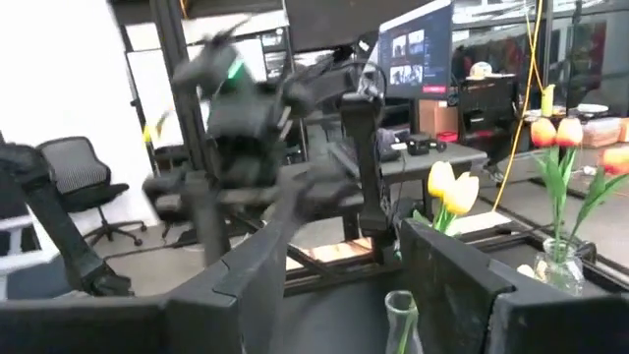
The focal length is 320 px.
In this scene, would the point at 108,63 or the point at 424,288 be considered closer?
the point at 424,288

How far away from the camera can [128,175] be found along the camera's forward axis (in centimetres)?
322.1

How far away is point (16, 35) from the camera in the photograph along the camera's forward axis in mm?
2689

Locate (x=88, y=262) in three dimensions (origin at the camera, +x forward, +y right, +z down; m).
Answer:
(0.634, -0.465, 0.170)

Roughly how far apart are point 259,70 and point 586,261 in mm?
2943

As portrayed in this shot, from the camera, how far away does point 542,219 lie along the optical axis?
8.508 feet

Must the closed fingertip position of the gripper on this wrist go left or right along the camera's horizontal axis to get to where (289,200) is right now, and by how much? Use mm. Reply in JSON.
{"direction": "left", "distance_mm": 38}

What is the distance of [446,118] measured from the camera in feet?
7.872

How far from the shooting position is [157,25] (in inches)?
21.46

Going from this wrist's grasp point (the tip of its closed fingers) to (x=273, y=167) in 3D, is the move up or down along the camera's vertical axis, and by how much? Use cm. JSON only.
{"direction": "up", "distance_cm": 2.8}

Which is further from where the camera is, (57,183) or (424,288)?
(57,183)

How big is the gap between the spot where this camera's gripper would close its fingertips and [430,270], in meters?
0.033

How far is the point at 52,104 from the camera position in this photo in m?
2.901

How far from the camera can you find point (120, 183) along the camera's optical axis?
3225mm

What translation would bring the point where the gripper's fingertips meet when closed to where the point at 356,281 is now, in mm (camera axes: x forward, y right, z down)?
(622, 72, 221)

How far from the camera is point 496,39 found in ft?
12.074

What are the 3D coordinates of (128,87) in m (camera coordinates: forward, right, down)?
(2.998, -1.822, -0.857)

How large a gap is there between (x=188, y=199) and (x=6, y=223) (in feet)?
7.043

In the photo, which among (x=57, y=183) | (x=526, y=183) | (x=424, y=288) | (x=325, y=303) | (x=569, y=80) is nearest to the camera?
(x=424, y=288)

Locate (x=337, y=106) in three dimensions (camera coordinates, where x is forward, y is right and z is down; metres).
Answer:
(0.542, 0.030, -0.120)

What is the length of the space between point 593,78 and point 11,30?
6.405m

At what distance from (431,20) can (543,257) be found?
816 mm

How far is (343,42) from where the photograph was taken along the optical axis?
11.435 feet

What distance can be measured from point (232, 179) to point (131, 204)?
11.691 ft

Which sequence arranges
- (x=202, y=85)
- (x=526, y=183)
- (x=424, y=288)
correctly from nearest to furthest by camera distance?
(x=424, y=288)
(x=202, y=85)
(x=526, y=183)

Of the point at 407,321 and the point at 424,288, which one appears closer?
the point at 424,288

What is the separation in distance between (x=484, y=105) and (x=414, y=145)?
142.6 centimetres
